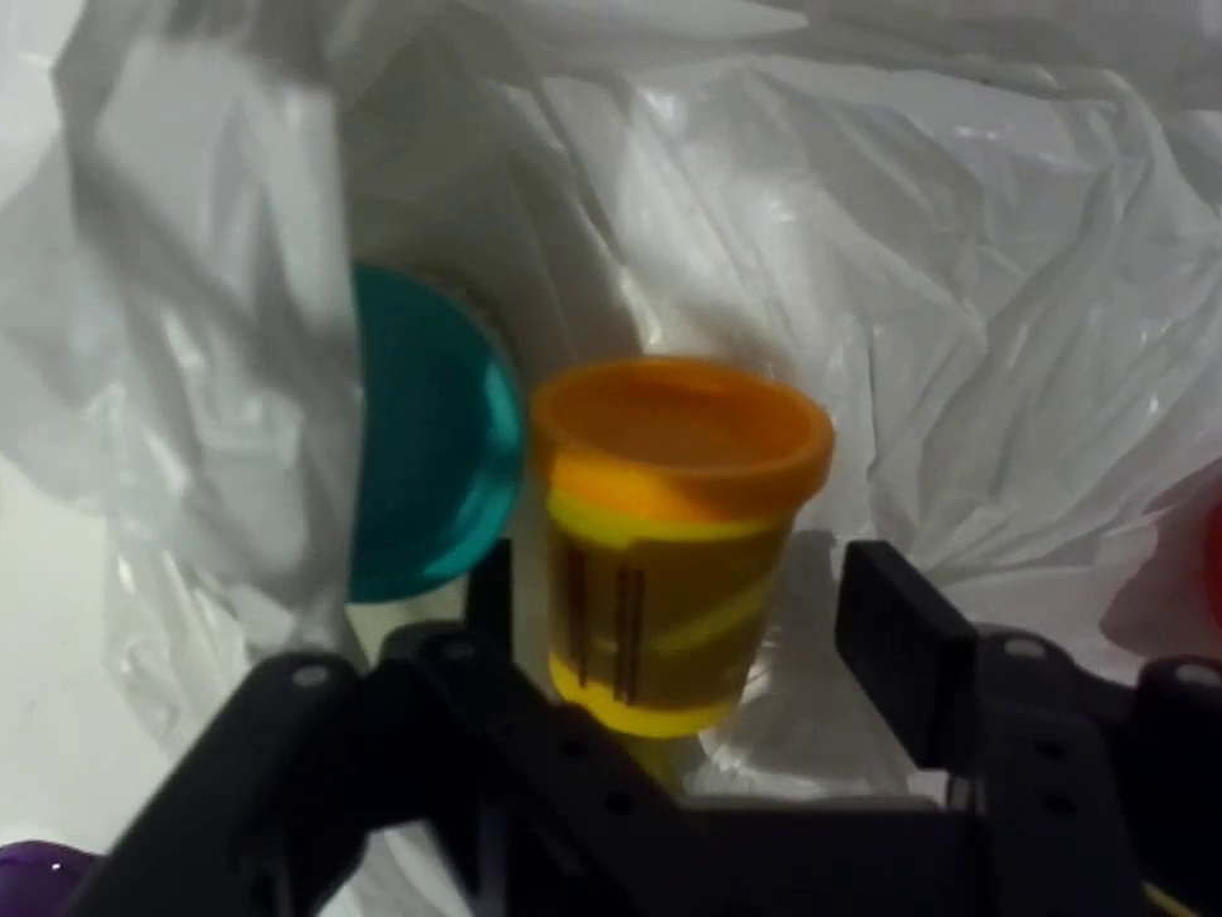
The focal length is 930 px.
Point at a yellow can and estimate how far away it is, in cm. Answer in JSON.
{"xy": [661, 597], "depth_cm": 14.7}
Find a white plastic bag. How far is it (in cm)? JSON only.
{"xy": [978, 294], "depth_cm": 16.5}
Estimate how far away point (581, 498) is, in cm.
14.3
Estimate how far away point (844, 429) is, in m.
0.176
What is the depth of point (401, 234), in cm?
17.3
